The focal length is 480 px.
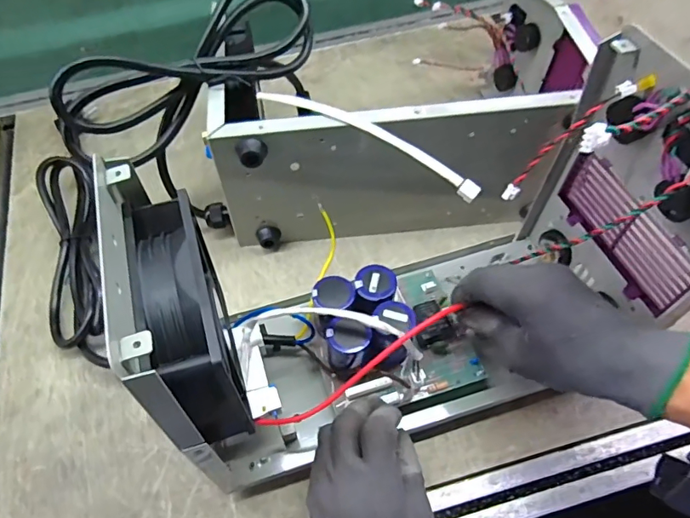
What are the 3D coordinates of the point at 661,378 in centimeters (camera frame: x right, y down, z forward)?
(18.7, 7.2, 29.6)

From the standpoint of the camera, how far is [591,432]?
16.16 inches

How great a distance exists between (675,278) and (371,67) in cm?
48.9

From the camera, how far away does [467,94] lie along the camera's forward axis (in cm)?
65.9

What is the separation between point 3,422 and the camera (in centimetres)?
40.3

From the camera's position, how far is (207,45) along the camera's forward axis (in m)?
0.431

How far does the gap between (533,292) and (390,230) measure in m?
0.217

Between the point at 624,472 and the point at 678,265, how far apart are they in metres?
0.170

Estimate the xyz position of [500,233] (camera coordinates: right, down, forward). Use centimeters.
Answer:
(16.9, -2.6, 54.7)

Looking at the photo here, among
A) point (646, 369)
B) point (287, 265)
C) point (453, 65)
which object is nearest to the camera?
point (646, 369)

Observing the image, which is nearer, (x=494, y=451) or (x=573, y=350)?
(x=573, y=350)

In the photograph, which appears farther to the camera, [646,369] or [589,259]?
[589,259]

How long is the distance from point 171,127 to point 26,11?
23.10 inches

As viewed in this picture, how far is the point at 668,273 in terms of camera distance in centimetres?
37.3

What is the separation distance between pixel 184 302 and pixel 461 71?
583 millimetres

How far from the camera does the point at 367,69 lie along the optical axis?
27.83 inches

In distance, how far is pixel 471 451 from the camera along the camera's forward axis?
0.396 m

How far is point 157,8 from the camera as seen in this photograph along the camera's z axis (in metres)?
0.809

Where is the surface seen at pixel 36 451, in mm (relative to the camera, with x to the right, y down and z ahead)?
(-273, 170, 392)

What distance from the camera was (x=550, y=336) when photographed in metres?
0.317

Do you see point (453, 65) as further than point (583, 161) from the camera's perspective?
Yes

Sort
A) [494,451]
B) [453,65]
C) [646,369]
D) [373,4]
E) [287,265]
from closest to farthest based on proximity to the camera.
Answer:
[646,369] → [494,451] → [287,265] → [453,65] → [373,4]

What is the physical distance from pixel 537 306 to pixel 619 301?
0.433 ft
